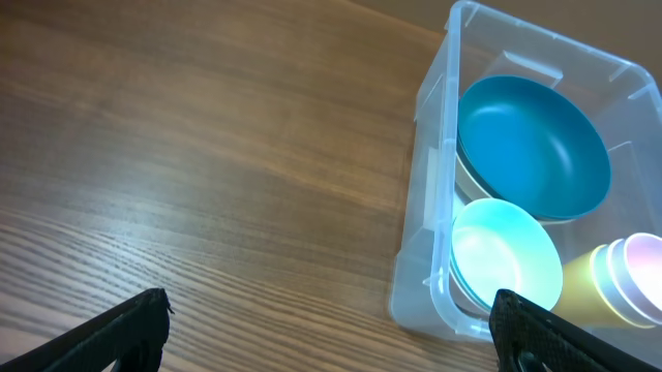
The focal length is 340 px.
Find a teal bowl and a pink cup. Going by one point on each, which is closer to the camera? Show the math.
Teal bowl: at (532, 150), depth: about 45.7 cm
Pink cup: at (635, 253), depth: about 29.1 cm
Compare the depths: 29.1 < 45.7
Closer: pink cup
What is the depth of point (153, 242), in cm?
32.8
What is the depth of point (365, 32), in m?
0.550
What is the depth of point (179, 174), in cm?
36.6
